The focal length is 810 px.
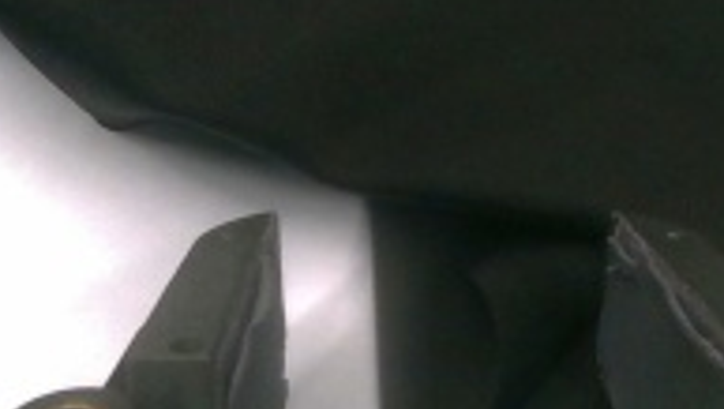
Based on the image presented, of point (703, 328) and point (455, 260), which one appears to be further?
point (455, 260)

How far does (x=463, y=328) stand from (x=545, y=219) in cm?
2.0

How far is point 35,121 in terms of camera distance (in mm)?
138

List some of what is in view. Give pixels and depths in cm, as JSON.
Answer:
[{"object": "trousers", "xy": [504, 358], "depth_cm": 10.0}]

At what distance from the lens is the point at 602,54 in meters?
0.13

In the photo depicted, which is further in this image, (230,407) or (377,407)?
(377,407)

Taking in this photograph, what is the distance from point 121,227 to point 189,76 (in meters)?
0.04

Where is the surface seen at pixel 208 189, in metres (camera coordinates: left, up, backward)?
(0.025, 0.002, -0.131)

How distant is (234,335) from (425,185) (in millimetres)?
41

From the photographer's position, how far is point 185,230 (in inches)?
5.10

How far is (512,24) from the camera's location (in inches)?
4.80

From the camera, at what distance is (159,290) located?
0.12m

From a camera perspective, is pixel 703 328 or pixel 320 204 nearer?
pixel 703 328

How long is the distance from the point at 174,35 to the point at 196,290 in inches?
1.61

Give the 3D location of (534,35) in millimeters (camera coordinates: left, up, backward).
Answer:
(-26, 25, -123)

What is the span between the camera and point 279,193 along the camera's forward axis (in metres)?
0.12

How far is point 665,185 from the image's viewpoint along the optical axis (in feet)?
0.38

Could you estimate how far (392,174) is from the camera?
10.7cm
